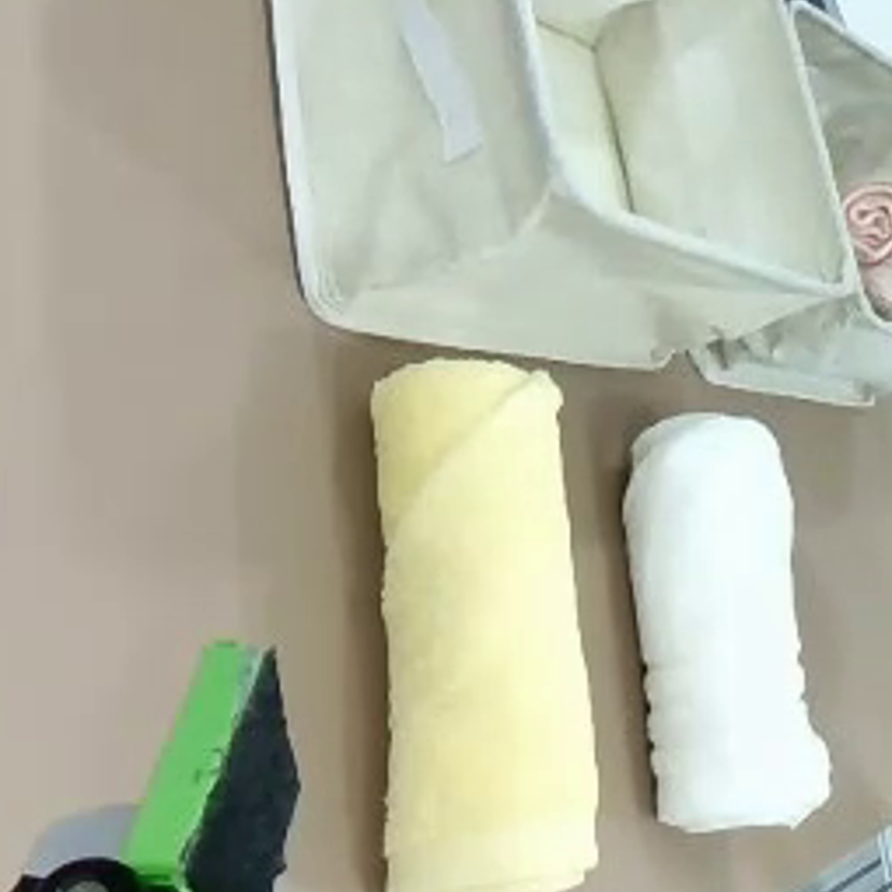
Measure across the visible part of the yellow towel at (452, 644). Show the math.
True span ~ 7.3 cm
Endpoints: (384, 646), (577, 642)
Span in pixels = sqrt((577 - 384)**2 + (646 - 642)**2) = 193 px
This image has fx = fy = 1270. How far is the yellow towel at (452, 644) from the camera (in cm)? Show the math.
Distance from the camera = focal length * true span / span in pixels = 1270 * 7.3 / 193 = 48.0 cm
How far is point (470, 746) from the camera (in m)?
0.43
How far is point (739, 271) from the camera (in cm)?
55.9
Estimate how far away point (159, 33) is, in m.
0.48
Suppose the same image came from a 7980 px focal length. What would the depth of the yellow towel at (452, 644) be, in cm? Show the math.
Distance from the camera = focal length * true span / span in pixels = 7980 * 7.3 / 193 = 301.8 cm
